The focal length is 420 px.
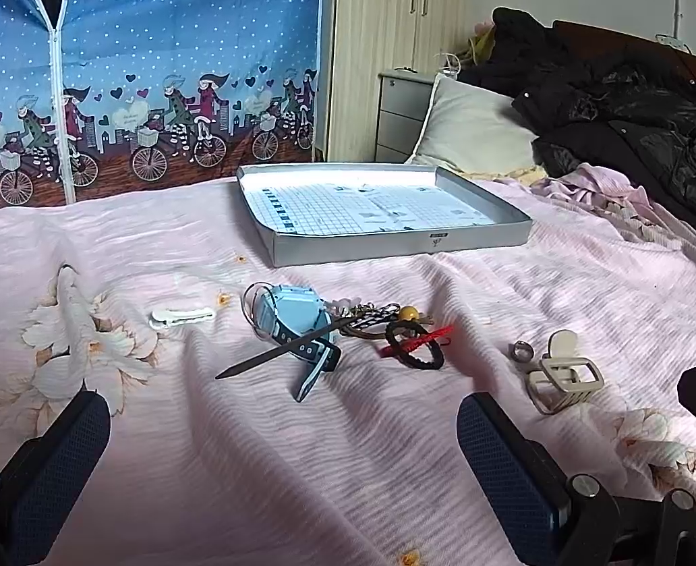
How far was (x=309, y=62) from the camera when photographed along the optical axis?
3.802 ft

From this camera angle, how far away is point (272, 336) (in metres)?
0.325

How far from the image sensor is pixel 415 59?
139.4 cm

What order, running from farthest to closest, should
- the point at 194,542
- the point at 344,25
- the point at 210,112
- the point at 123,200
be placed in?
the point at 344,25, the point at 210,112, the point at 123,200, the point at 194,542

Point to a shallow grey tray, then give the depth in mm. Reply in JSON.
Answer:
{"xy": [402, 243], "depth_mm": 441}

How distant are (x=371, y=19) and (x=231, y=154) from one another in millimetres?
697

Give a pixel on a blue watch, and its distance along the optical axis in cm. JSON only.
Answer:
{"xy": [291, 321], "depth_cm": 33.8}

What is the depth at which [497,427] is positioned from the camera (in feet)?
0.301

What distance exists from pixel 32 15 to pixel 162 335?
36.52 inches

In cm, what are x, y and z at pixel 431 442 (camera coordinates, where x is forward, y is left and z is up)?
(21.9, -4.9, -8.9)

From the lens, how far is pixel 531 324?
37.6cm

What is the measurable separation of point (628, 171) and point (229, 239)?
80.5cm

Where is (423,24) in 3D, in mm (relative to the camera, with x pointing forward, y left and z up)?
(1333, -322, 963)

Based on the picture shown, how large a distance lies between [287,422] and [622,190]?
791mm

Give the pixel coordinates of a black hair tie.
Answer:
[414, 348]

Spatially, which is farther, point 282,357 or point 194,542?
point 282,357

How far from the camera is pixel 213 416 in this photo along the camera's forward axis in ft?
0.768

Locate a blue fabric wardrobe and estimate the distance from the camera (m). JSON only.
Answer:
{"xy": [62, 44], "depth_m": 0.680}

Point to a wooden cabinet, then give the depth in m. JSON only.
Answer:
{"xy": [399, 11], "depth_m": 1.254}

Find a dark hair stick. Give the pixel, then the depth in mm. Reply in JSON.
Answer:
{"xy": [250, 363], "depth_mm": 288}

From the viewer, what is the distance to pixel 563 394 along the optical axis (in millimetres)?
266

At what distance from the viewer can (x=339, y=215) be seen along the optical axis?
1.703ft
